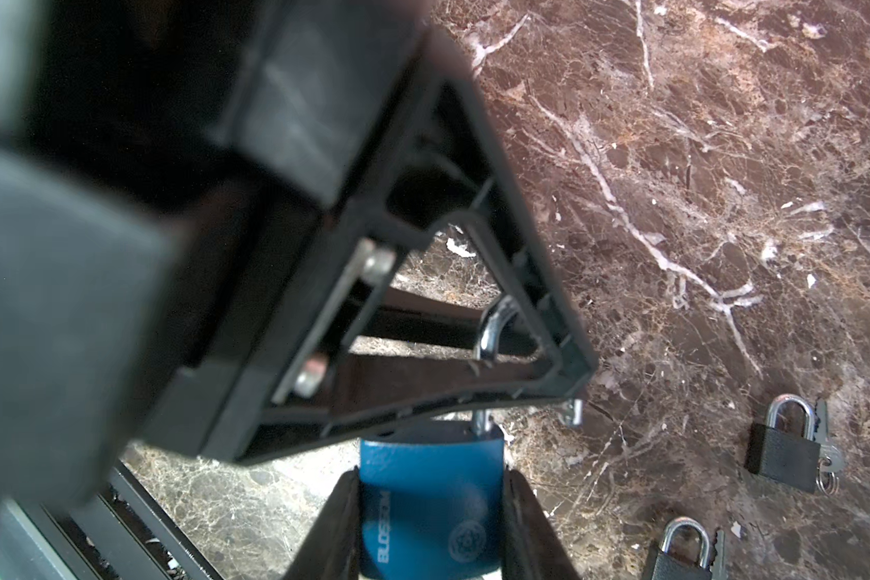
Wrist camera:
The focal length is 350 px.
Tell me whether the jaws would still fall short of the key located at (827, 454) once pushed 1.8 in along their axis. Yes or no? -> yes
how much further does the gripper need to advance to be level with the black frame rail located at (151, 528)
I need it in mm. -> 74 mm forward.
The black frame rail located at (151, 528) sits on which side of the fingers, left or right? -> I'd say left.
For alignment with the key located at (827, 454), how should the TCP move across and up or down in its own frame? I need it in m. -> To line the gripper up with the key located at (827, 454) in its own frame, it should move 0.247 m to the right and 0.089 m down.
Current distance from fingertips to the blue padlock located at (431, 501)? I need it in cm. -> The blue padlock located at (431, 501) is 1.3 cm away.
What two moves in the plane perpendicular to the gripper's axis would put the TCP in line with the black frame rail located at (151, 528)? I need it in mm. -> The in-plane displacement from the gripper axis to the black frame rail located at (151, 528) amounts to 175 mm to the left and 139 mm down.
